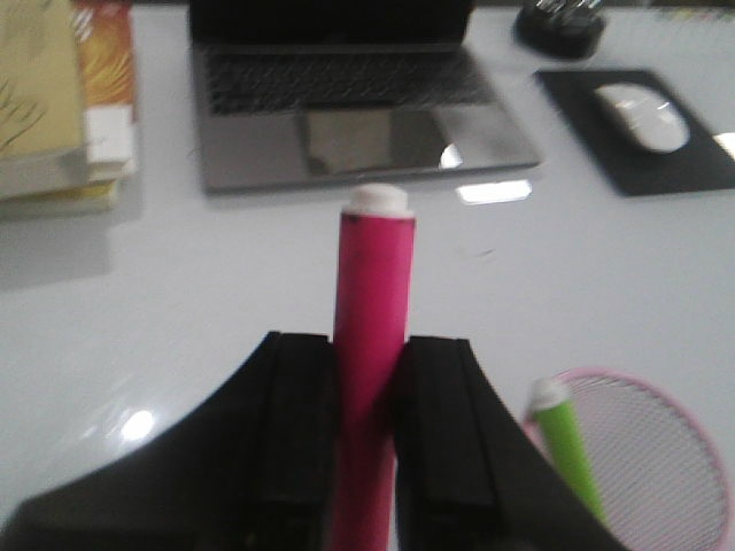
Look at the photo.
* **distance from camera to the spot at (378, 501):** 4 inches
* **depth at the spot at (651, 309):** 17 inches
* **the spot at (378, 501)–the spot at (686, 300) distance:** 16 inches
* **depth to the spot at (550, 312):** 16 inches
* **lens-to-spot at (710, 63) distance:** 29 inches
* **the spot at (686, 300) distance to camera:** 17 inches
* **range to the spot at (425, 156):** 20 inches
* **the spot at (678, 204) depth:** 20 inches
